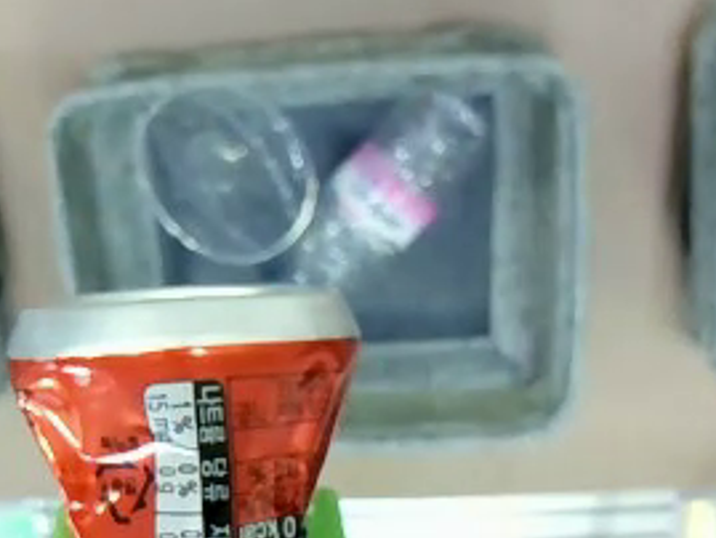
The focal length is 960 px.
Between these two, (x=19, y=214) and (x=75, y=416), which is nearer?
(x=75, y=416)

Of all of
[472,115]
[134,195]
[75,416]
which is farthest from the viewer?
[134,195]

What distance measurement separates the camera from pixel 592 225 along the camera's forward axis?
0.60 metres

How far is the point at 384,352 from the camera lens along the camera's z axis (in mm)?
624

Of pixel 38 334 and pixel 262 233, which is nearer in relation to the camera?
pixel 38 334

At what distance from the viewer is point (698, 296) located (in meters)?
0.57

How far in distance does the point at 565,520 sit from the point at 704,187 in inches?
16.25

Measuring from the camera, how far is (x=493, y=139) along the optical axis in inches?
22.66

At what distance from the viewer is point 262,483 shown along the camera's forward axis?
0.402 ft

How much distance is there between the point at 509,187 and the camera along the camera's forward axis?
1.916 ft

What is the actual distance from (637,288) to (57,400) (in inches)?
21.56

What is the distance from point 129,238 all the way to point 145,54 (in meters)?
0.11

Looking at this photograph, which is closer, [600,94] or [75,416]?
[75,416]

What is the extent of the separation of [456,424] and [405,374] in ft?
0.21

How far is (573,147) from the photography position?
509 mm

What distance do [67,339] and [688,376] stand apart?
0.59 meters

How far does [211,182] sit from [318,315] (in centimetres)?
46.8

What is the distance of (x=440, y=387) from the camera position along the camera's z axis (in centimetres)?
62.5

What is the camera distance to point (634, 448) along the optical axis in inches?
25.87

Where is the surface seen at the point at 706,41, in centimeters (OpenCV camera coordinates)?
(20.1, -12.8, 52.3)

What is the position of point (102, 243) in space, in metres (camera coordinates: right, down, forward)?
(-0.151, -0.016, 0.568)

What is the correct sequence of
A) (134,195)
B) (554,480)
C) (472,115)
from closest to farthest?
1. (472,115)
2. (134,195)
3. (554,480)

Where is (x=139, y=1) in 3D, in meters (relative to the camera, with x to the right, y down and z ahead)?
(-0.124, -0.159, 0.550)
